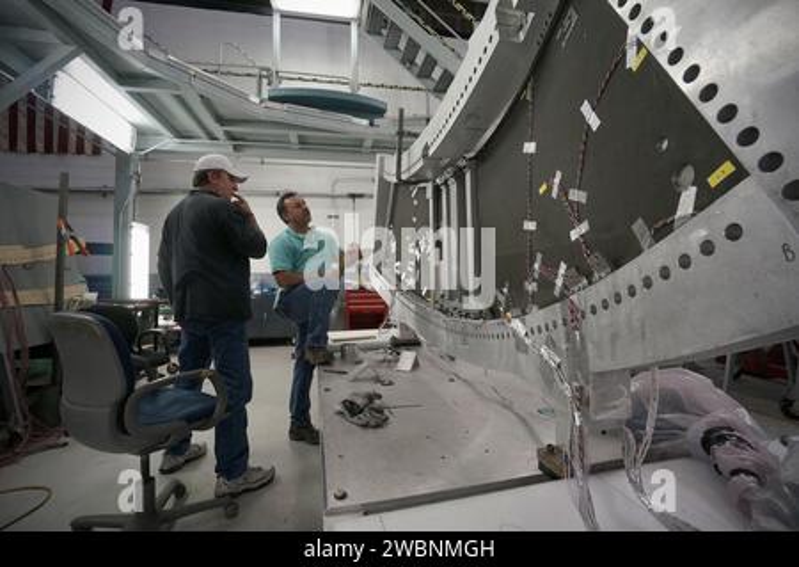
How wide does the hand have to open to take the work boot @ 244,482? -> The work boot @ 244,482 is approximately 9 cm in width.
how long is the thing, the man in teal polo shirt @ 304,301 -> The object referred to as the man in teal polo shirt @ 304,301 is roughly 156 cm long.
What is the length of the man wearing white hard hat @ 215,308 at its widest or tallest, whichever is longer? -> Measured along its longest side, the man wearing white hard hat @ 215,308 is about 171 cm.
